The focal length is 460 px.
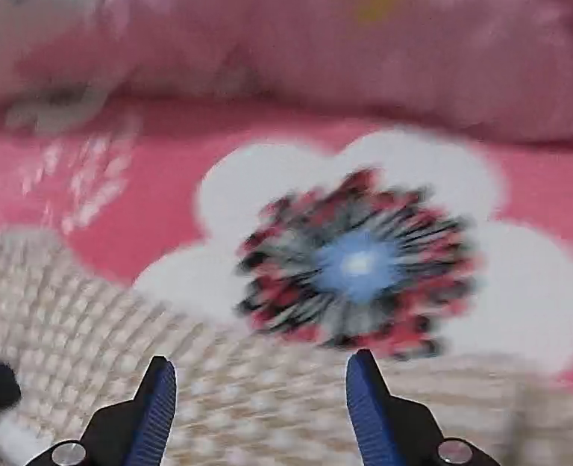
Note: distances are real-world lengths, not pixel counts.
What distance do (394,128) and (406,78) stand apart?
3.7cm

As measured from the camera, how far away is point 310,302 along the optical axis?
0.774 ft

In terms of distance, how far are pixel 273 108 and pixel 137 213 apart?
0.136 meters

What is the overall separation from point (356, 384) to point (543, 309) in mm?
147

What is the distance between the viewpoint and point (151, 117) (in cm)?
39.0

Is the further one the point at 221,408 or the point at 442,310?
the point at 442,310

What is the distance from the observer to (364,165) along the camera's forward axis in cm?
29.3

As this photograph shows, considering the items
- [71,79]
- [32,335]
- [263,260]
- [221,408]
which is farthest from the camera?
[71,79]

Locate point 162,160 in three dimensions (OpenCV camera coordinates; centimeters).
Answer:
(-9.6, -5.7, 34.5)

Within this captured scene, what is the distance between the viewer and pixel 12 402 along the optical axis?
18.2cm

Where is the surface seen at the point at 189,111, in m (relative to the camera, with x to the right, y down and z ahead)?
(-0.083, -0.106, 0.382)

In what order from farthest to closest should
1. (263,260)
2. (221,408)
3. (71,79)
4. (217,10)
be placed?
(71,79) → (217,10) → (263,260) → (221,408)

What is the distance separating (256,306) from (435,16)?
20.5cm

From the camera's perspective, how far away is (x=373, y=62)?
295 mm

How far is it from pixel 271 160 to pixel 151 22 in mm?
139

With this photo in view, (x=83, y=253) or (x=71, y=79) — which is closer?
(x=83, y=253)

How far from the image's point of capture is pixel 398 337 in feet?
0.702

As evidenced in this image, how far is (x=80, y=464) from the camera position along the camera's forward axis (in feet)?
0.220

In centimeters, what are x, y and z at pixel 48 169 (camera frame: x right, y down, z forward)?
(-21.8, -6.1, 38.0)

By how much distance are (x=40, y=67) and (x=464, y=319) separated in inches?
16.80

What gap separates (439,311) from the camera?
0.218 meters

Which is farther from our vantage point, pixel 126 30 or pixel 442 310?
pixel 126 30

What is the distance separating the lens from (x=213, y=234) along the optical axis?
281 mm
